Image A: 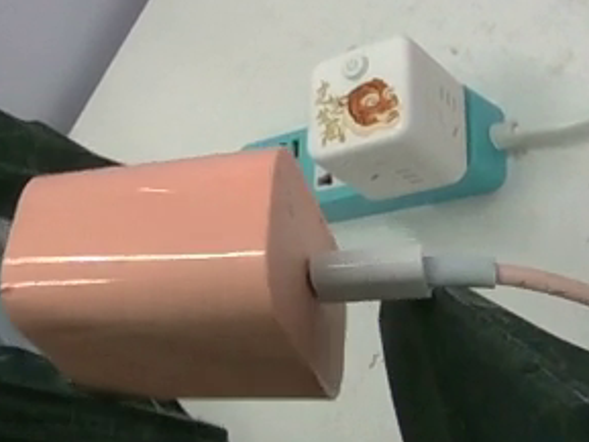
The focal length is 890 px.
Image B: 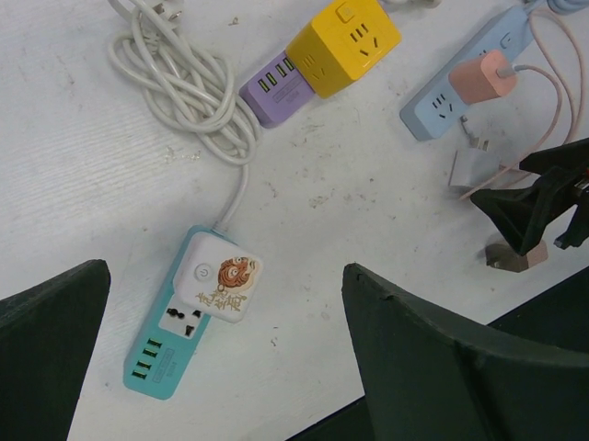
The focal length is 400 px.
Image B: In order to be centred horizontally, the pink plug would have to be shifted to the left.
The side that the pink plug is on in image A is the left.
